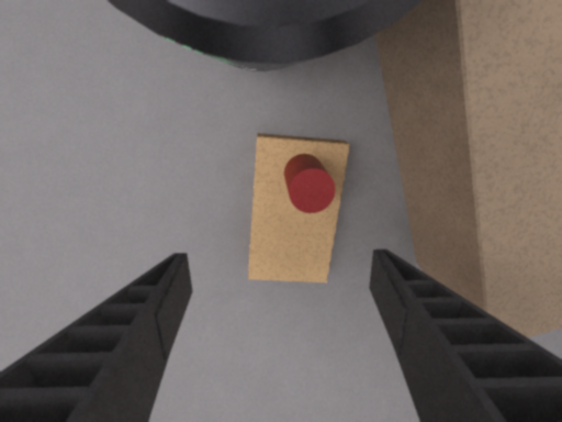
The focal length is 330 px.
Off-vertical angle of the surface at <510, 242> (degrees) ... 90
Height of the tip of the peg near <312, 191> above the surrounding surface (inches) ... 1.1
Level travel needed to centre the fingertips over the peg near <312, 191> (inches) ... 1.0
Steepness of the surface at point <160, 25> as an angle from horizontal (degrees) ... 45
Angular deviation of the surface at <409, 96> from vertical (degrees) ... 0
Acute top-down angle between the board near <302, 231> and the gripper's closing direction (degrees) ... 84
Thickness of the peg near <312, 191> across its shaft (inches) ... 0.8
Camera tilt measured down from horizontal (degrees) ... 68
